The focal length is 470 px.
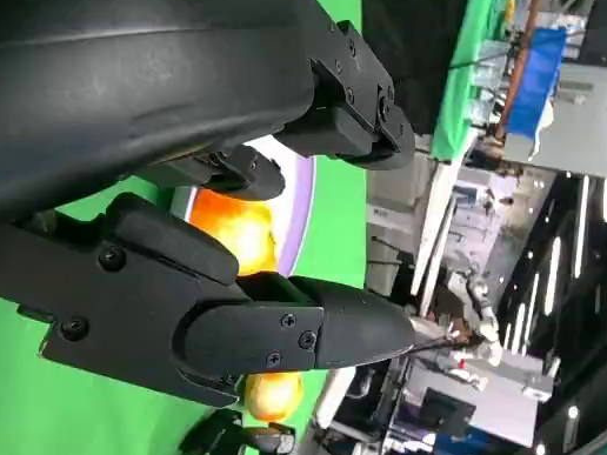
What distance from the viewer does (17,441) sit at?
0.216 meters

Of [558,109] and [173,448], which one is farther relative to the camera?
[558,109]

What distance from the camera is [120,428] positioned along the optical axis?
288 millimetres

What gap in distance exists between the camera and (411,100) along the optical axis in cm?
107.0

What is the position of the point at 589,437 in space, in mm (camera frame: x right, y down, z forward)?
(2516, 1860, 3889)

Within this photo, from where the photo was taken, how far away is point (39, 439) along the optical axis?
0.227 metres

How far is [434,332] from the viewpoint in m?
2.872

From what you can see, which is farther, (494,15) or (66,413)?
(494,15)

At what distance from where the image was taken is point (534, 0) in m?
1.130

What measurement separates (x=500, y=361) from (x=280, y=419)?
2.717 meters

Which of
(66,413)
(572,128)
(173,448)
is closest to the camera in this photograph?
(66,413)

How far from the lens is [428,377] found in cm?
314.1

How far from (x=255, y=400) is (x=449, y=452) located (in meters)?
5.366

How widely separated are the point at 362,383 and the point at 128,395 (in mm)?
3217

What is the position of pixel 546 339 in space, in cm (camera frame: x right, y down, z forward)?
(265.0, 122.5, 490.0)

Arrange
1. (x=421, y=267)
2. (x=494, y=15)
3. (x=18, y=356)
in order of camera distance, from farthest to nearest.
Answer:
(x=421, y=267) > (x=494, y=15) > (x=18, y=356)

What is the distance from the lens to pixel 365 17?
3.202ft

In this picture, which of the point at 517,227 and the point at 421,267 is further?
the point at 517,227

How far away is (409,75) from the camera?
1.025 metres

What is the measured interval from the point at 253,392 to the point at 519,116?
95.2 cm

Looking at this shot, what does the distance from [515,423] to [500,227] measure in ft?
9.593

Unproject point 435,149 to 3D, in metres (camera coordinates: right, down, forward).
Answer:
(0.325, -0.191, 1.129)

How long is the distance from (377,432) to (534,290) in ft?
10.003
